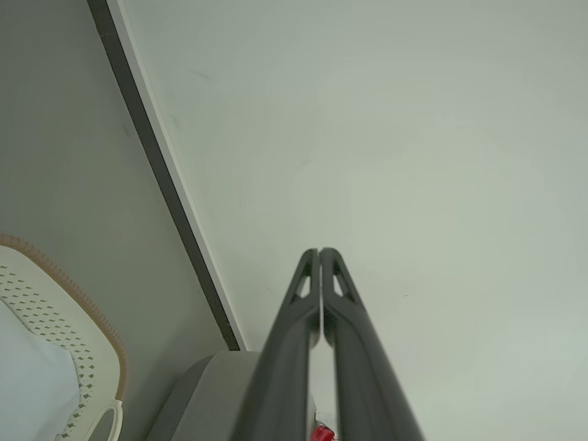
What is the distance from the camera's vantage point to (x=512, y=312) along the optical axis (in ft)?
2.515

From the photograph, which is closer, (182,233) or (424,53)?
(424,53)

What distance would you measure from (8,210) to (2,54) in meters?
0.231

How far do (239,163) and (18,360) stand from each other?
50.7cm

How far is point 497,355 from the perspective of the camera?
844 millimetres

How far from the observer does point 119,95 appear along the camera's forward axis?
2.179 ft

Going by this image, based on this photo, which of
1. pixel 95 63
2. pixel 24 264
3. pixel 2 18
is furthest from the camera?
pixel 95 63

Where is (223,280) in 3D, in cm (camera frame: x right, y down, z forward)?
(-20.3, 17.8, 88.1)

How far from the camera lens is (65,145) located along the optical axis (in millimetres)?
536

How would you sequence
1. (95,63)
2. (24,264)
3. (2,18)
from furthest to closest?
(95,63)
(2,18)
(24,264)

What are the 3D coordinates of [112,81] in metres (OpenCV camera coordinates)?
(-0.378, -0.290, 0.649)

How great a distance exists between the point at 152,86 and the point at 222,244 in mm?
402

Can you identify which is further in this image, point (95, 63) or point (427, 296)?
point (427, 296)

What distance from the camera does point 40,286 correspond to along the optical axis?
0.358 metres

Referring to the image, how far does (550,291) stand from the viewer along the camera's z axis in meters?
0.719

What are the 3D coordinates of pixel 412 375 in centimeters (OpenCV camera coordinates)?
(39.4, 51.7, 93.9)

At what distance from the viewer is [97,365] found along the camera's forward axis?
0.432 metres

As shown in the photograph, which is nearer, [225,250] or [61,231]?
[61,231]

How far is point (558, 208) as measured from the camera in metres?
0.626

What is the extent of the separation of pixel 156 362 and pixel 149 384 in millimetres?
46

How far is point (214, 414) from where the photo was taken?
606mm

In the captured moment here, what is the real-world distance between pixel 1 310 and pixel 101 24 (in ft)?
1.819

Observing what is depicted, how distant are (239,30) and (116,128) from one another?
324mm
